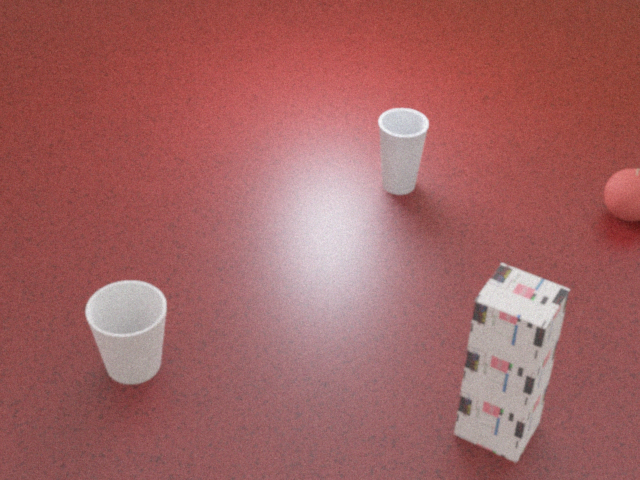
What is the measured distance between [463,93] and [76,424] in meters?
0.868

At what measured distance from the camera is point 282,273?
4.789 feet

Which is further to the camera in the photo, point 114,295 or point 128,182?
point 128,182

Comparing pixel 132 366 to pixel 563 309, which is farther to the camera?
pixel 132 366

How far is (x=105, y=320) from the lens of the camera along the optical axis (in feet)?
4.299

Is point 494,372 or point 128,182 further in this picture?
point 128,182

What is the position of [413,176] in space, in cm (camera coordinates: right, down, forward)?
(13.4, -9.1, 157.8)

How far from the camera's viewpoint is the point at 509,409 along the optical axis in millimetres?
1186

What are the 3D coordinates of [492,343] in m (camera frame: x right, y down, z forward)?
(0.179, 0.107, 1.143)

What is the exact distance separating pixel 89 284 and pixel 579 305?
2.085 ft

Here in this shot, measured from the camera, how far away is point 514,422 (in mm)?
1194

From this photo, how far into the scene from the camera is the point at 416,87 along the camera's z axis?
1809 mm

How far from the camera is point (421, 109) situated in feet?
5.776

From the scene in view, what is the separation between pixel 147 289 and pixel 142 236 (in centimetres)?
22.2

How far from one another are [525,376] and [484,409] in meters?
0.083

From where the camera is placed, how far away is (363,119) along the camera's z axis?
68.34 inches

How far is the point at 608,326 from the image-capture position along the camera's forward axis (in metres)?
1.397
